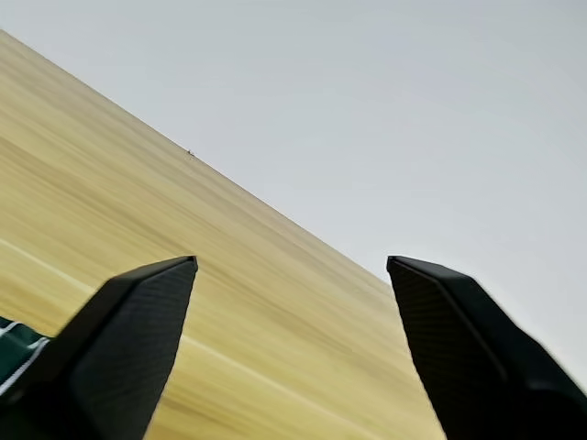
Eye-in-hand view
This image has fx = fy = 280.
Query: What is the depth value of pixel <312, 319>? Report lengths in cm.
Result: 36.3 centimeters
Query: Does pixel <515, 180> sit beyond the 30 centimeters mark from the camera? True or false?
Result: True
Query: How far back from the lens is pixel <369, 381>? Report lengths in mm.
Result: 316 millimeters
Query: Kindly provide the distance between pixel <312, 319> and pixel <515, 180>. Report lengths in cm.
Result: 68.4 centimeters
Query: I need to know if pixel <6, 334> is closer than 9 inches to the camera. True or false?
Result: True
